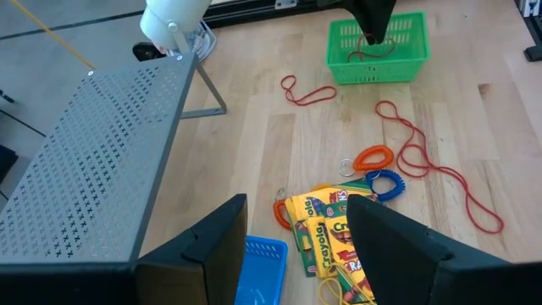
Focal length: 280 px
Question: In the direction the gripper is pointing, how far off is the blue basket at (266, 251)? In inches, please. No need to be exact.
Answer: 7 in along the approach axis.

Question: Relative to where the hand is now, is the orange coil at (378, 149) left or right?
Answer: Confirmed: right.

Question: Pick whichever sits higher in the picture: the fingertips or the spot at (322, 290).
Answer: In the picture, the fingertips appear higher than the spot at (322, 290).

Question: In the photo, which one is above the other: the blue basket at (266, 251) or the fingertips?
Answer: In the photo, the fingertips are above the blue basket at (266, 251).

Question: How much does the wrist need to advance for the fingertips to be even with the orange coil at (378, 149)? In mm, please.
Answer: About 282 mm along the axis.

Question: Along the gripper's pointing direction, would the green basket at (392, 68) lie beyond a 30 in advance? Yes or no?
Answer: No.

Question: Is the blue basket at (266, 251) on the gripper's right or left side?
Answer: My answer: left.

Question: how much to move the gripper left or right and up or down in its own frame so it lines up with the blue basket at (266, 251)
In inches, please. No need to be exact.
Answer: Aligning the claw with the blue basket at (266, 251) in the tool frame takes 1 in left and 7 in down.

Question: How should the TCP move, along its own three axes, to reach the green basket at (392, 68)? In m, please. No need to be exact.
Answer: Move the gripper 0.17 m right, 0.04 m up and 0.35 m forward.

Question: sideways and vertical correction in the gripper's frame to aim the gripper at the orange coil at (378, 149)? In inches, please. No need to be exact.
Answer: In the gripper's frame, pointing the fingers straight at the orange coil at (378, 149) calls for a shift of 6 in right and 3 in down.

